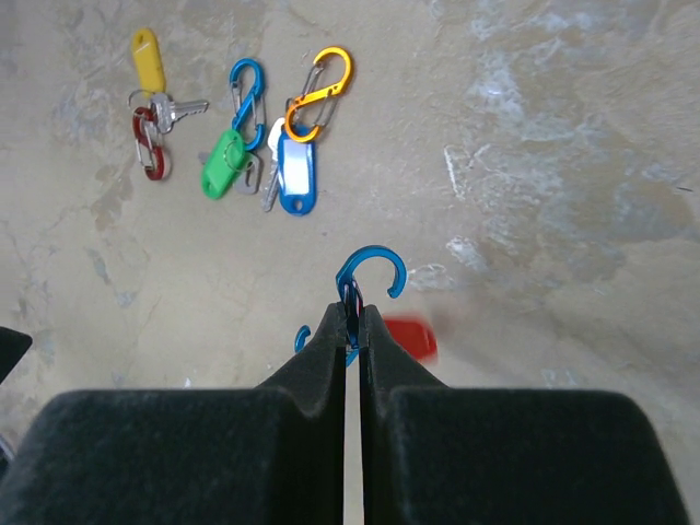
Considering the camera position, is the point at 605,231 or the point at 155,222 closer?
the point at 605,231

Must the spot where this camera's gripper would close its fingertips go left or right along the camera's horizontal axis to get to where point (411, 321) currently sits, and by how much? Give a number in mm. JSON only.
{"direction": "right", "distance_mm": 28}

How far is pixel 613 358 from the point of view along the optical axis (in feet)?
0.560

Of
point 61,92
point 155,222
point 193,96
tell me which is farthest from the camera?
point 61,92

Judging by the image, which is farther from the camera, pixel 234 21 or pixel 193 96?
pixel 193 96

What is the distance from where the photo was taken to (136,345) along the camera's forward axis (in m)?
0.325

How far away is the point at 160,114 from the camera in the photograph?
0.283 m

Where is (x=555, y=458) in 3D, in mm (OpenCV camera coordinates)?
(14, 14, 31)

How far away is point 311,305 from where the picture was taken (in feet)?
0.791

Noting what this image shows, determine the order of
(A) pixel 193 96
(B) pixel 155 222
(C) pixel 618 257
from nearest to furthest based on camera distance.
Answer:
1. (C) pixel 618 257
2. (A) pixel 193 96
3. (B) pixel 155 222

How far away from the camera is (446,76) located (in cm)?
19.3

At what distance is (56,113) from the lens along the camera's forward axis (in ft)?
1.150

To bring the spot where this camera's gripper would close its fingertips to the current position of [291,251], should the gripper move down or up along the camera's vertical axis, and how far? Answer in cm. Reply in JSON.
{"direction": "up", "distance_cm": 2.6}

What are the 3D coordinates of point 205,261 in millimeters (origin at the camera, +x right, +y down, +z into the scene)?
(-99, -4, 280)

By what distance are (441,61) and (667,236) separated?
0.387ft

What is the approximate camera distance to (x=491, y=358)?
7.66 inches

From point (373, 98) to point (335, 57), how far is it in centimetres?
3.2

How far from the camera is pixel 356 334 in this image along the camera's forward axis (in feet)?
0.384

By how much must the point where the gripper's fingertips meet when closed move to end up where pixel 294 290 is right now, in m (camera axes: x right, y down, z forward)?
(-0.035, -0.003, 0.096)

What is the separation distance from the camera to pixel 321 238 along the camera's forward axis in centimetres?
23.3

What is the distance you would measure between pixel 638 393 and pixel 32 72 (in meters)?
0.485

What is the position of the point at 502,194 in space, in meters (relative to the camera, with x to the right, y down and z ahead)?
(0.063, -0.032, 0.186)

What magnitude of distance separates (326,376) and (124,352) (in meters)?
0.309

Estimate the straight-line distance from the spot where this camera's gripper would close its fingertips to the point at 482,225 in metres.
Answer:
0.079

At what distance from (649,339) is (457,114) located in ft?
0.398

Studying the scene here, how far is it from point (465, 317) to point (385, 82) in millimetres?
119

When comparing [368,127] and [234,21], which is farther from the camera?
[234,21]
